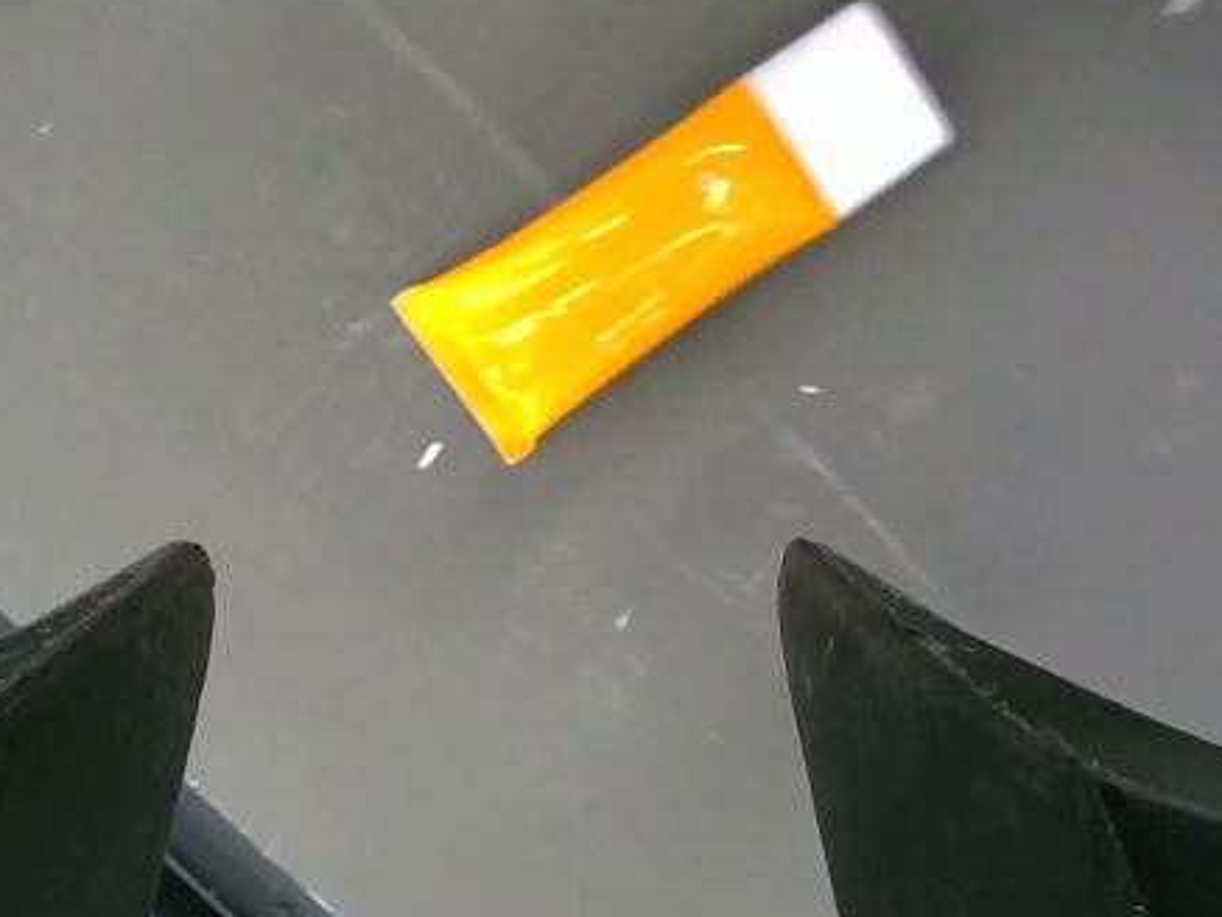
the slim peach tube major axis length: 115 mm
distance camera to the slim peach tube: 236 mm
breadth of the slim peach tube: 35 mm
